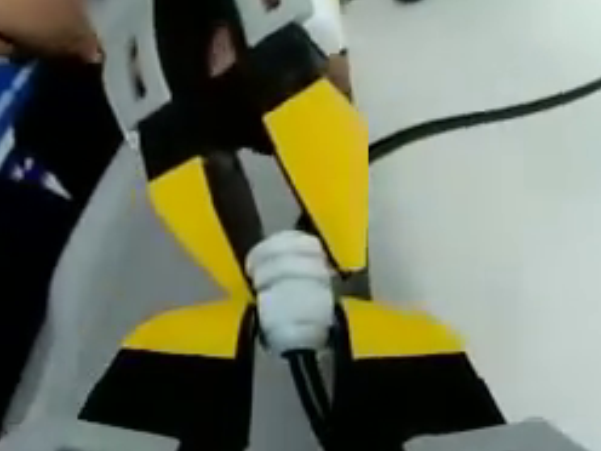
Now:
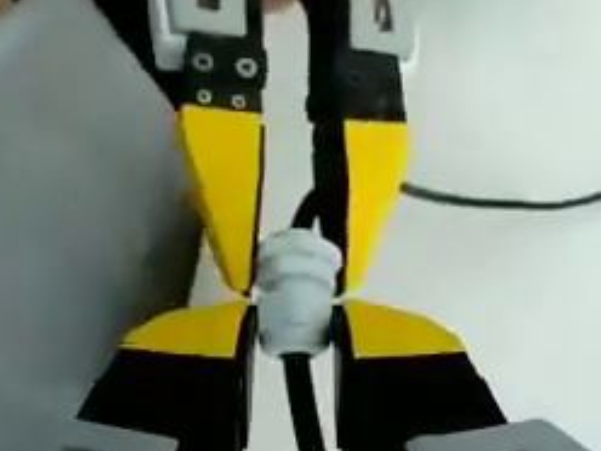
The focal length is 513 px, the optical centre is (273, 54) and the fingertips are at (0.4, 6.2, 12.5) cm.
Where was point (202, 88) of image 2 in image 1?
[157, 162]
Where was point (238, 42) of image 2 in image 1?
[169, 107]
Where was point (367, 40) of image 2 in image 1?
[261, 29]
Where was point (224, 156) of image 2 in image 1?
[186, 206]
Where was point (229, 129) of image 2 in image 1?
[182, 182]
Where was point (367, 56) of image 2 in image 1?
[265, 45]
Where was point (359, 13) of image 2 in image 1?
[251, 11]
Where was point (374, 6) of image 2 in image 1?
out of view
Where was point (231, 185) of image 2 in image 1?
[199, 226]
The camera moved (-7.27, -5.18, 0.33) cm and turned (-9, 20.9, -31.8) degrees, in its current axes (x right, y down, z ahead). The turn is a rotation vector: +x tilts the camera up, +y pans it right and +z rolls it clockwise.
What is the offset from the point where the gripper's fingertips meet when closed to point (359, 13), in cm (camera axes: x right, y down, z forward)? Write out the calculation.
In image 1: (251, 11)
Lens distortion: small
Without the rotation = (251, 11) rotated by (9, -20.9, 31.8) degrees = (112, -135)
Disparity in x = 112 - 359 = -247 px
Pixels from centre = 112 - 273 = -161 px
Depth = (focal length * move right - pixels from centre * move ahead) / disparity = (513 * (-7.27) - (-161) * 0.33) / (-247) = (-3729.51 - (-53.13)) / (-247) = -3676.38 / (-247) = 14.9 cm
Right of the camera = (x - centre x) * depth / focal length = (359 - 273) * 14.9 / 513 = 2.5 cm
Down from the camera = (y - centre y) * depth / focal length = (13 - 54) * 14.9 / 513 = -1.2 cm
From the fingertips = (right, down, depth) - fingertips = (2.5, -1.2, 14.9) - (0.4, 6.2, 12.5) = (2.1, -7.4, 2.4) cm
Between the fingers? no
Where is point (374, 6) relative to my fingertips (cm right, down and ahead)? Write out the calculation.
In image 1: out of view, so can't triangulate
Depth by eye: about 15.7 cm
Right of the camera = (x - centre x) * depth / focal length = (374 - 273) * 15.7 / 513 = 3.1 cm
Down from the camera = (y - centre y) * depth / focal length = (6 - 54) * 15.7 / 513 = -1.5 cm
From the fingertips = (right, down, depth) - fingertips = (3.1, -1.5, 15.7) - (0.4, 6.2, 12.5) = (2.7, -7.7, 3.2) cm
Between the fingers? no
